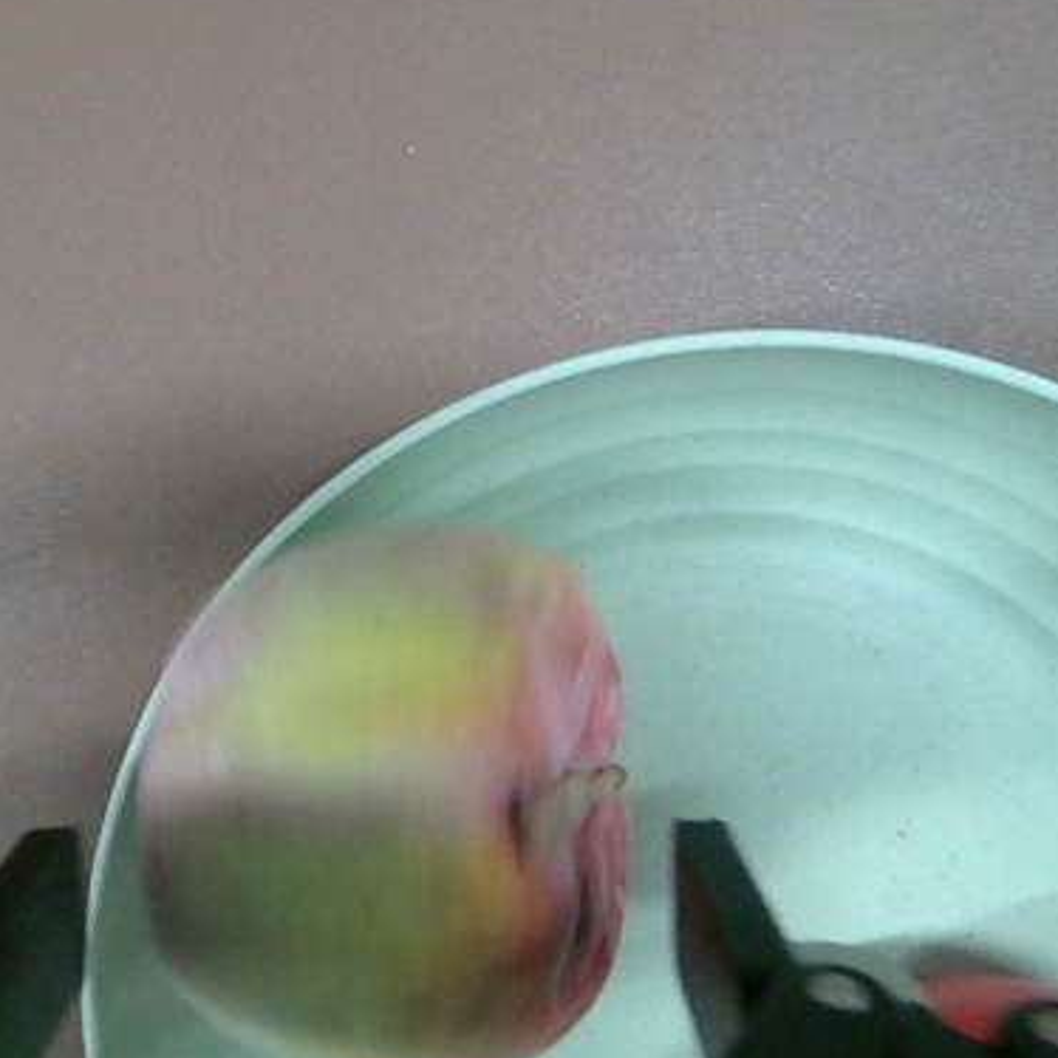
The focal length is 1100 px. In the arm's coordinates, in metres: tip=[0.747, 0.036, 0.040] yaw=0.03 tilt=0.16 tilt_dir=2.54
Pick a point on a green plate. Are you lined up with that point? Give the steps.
Green plate: pixel (994, 669)
Spot straight below the gripper: (378, 858)
Gap right in the picture: about 0.101 m
Gap up in the picture: about 0.022 m
Picture right, in the arm's axes = (cos(yaw), sin(yaw)) = (cos(0.03), sin(0.03)) = (1.000, 0.030)
Picture up, in the arm's axes = (-sin(yaw), cos(yaw)) = (-0.030, 1.000)
Move = gap right * picture right + gap up * picture up = 0.101 * (1.000, 0.030) + 0.022 * (-0.030, 1.000) = (0.100, 0.025) m
New position = tip + move = (0.747, 0.036) + (0.100, 0.025) = (0.847, 0.061) m
Length of the move = sqrt(0.100^2 + 0.025^2) = 0.103 m
Lined up (within 0.02 m)? 0.103 >= 0.02, so no
